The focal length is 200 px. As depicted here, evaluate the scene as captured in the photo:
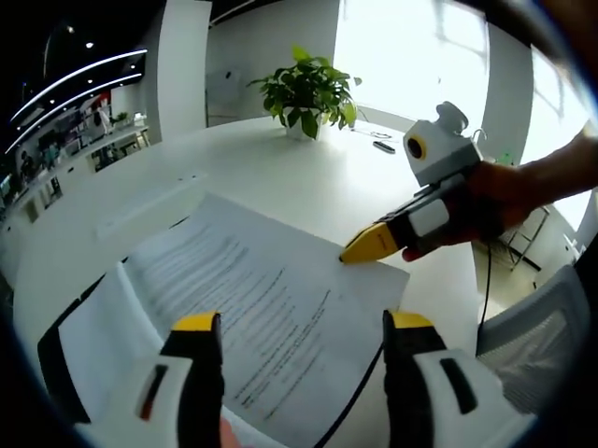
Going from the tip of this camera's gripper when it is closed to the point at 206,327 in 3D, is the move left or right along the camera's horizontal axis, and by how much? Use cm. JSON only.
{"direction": "left", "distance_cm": 5.1}

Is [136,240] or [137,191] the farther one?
[137,191]

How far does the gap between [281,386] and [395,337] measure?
103mm

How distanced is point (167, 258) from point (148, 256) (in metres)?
0.032

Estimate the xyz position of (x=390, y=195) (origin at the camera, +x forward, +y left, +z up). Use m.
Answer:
(0.393, -0.191, 0.062)

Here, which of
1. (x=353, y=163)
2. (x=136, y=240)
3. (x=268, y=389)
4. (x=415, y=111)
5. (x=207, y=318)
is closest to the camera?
(x=207, y=318)

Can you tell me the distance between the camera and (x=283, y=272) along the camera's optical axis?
0.208m

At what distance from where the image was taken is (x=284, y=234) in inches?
10.25

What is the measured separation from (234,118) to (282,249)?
3.167 metres

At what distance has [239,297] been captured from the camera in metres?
0.177

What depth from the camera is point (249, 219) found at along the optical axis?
28.4cm

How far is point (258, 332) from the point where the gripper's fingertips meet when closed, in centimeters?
6.4

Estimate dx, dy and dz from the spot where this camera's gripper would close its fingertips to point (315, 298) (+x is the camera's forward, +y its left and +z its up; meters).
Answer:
(0.068, -0.010, -0.014)

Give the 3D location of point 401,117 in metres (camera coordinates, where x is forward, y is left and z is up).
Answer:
(1.681, -1.063, 1.142)

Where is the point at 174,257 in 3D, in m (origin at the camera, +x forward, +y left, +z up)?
(0.203, 0.156, -0.041)

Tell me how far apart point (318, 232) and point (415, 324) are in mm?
207

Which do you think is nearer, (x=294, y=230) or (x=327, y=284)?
(x=327, y=284)

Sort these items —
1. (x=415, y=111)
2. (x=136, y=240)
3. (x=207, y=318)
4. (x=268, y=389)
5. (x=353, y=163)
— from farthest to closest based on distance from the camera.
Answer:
1. (x=415, y=111)
2. (x=353, y=163)
3. (x=136, y=240)
4. (x=268, y=389)
5. (x=207, y=318)

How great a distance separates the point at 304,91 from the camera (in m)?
0.551

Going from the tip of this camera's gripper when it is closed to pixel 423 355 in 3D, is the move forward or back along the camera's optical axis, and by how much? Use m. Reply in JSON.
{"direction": "back", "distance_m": 0.061}

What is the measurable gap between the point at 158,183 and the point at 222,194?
205mm

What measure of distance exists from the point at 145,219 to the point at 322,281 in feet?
1.029

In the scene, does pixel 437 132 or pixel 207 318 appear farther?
pixel 437 132

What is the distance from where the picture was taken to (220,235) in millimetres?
249

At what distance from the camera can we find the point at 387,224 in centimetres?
14.4

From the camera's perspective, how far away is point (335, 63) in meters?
1.708

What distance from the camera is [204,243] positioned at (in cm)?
23.2
